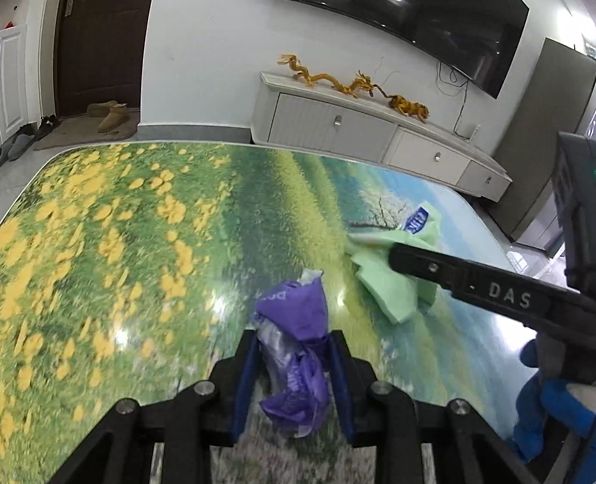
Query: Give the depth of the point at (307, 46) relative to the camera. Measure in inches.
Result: It's 40.6 in away.
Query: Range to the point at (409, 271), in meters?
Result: The camera is 0.164 m from the point at (409, 271).
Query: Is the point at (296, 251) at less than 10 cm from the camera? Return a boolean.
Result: false
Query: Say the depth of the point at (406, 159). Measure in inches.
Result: 50.8 in from the camera.
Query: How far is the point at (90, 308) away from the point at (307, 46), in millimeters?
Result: Estimated: 1347 mm.
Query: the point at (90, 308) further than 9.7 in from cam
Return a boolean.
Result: false
